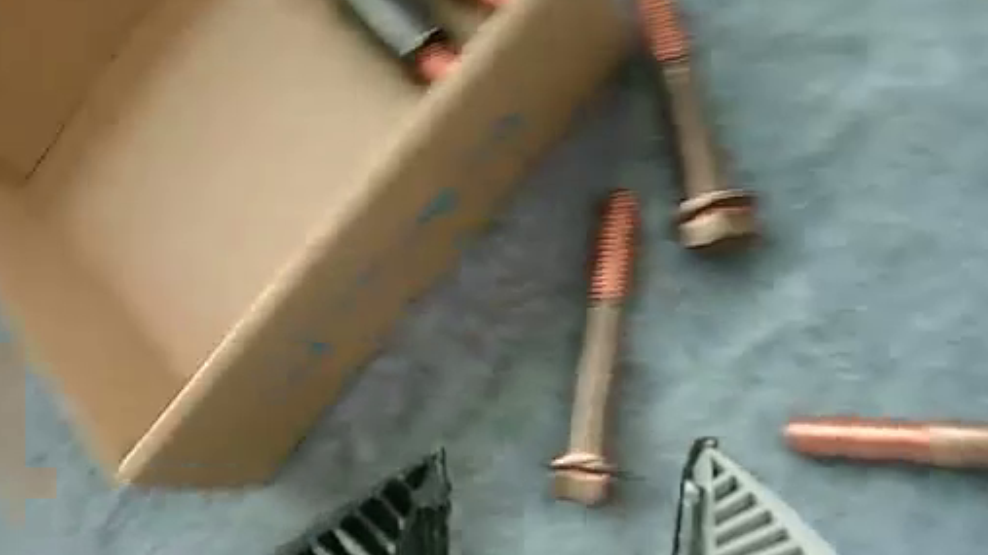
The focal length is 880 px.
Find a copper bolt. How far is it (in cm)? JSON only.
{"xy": [585, 470], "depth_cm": 19.8}
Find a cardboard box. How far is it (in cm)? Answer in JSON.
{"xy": [201, 195], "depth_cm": 26.4}
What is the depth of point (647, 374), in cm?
20.7
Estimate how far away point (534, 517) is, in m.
0.213
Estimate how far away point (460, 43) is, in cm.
23.8
